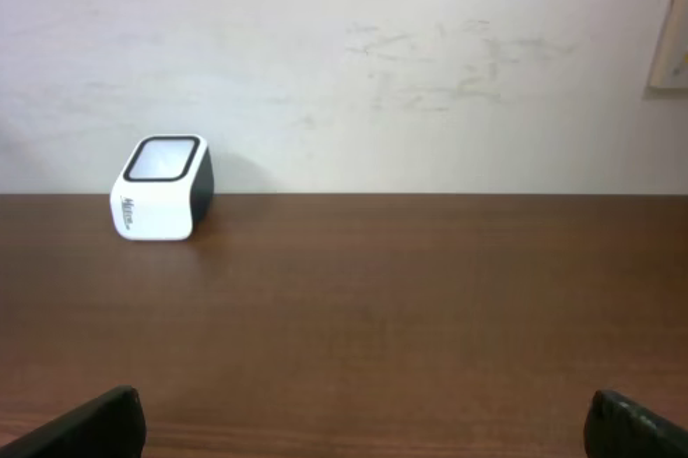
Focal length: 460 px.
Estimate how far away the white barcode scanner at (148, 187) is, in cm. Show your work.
True span ~ 11.3 cm
Edges: (113, 187), (213, 187)
Span in pixels = 213 - 113 = 100 px
Depth = focal length * true span / span in pixels = 460 * 11.3 / 100 = 52.0 cm
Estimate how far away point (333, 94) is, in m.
0.568
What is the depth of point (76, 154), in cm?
62.1
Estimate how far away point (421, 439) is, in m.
0.284
